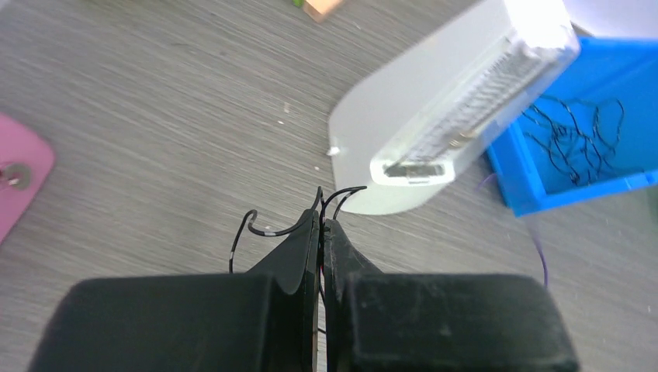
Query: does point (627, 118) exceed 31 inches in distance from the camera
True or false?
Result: False
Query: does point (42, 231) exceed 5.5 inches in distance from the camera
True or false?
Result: True
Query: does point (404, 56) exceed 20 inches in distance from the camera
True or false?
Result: False
